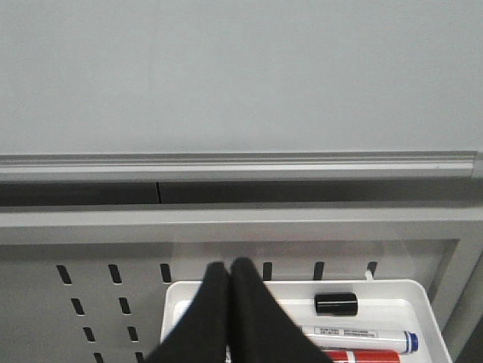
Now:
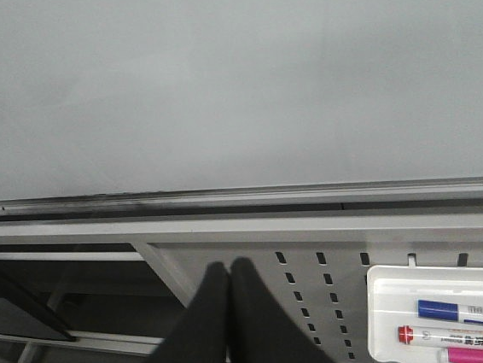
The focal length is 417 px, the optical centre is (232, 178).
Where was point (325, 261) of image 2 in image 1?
[120, 279]
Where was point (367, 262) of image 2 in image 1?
[168, 278]
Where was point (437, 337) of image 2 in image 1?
hidden
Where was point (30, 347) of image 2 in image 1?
out of view
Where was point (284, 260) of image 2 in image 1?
[69, 279]
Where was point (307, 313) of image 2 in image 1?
[102, 360]
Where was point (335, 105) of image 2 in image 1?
[117, 33]
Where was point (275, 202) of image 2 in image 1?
[48, 180]
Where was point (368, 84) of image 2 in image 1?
[153, 6]
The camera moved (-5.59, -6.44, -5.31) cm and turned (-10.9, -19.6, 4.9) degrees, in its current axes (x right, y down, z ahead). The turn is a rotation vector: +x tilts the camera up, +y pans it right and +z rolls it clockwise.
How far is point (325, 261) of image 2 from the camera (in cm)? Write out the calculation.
Same point in image 1: (120, 279)
Lens distortion: small
With the camera's turn undone = (120, 279) rotated by (10.9, 19.6, -4.9) degrees = (272, 198)
Parallax in y = 198 − 261 = -63 px
Pixels from centre = 198 − 178 = 20 px
Depth = (focal length × move down − pixels from centre × move ahead) ÷ parallax = (417 × (-6.44) − 20 × (-5.31)) ÷ (-63) = (-2685.48 − (-106.2)) ÷ (-63) = -2579.28 ÷ (-63) = 40.9 cm
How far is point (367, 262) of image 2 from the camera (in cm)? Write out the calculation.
Same point in image 1: (168, 278)
Lens distortion: small
With the camera's turn undone = (168, 278) rotated by (10.9, 19.6, -4.9) degrees = (317, 196)
Parallax in y = 196 − 262 = -66 px
Pixels from centre = 196 − 178 = 18 px
Depth = (focal length × move down − pixels from centre × move ahead) ÷ parallax = (417 × (-6.44) − 18 × (-5.31)) ÷ (-66) = (-2685.48 − (-95.58)) ÷ (-66) = -2589.9 ÷ (-66) = 39.2 cm
